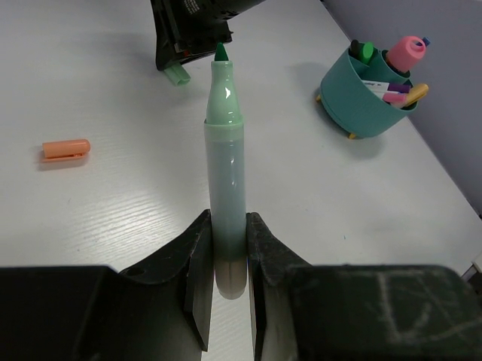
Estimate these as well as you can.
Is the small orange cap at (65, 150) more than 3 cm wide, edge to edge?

No.

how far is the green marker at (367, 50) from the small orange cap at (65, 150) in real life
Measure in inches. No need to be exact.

Approximately 17 in.

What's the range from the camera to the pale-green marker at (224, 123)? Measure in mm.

Approximately 102 mm.

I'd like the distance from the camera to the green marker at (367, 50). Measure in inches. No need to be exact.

Approximately 17 in.

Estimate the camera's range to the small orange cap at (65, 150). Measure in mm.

Approximately 279 mm.

